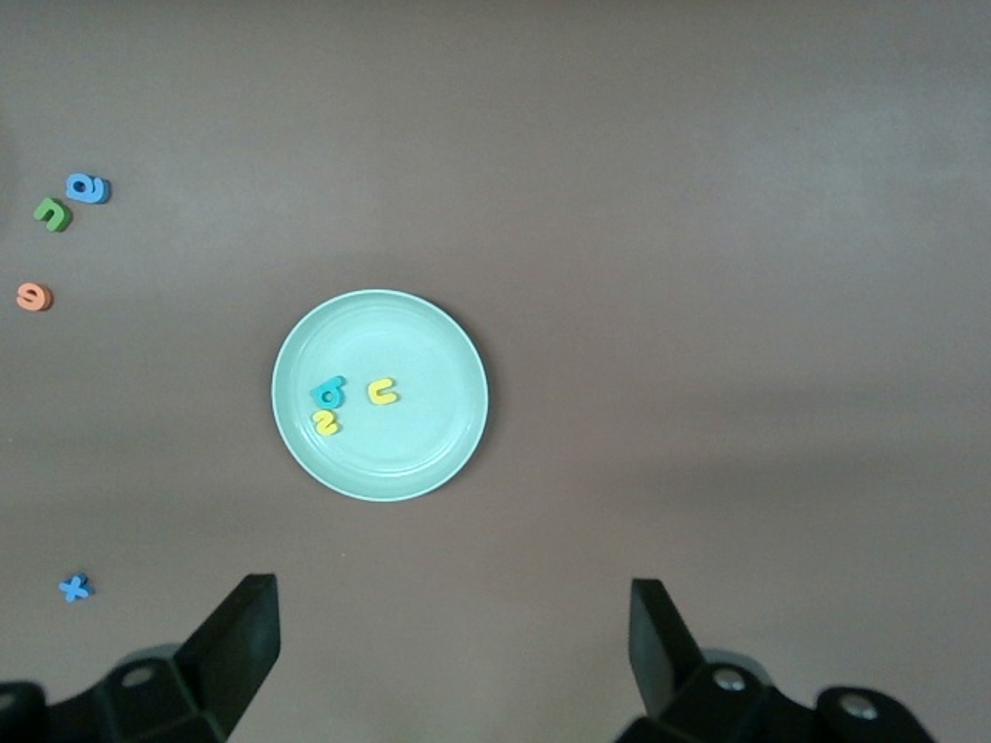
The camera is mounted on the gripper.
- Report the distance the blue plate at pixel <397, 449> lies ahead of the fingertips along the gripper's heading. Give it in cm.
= 41.0
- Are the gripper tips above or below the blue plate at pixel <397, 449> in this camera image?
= below
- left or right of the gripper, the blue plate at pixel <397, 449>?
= left
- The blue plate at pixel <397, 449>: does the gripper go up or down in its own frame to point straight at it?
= down
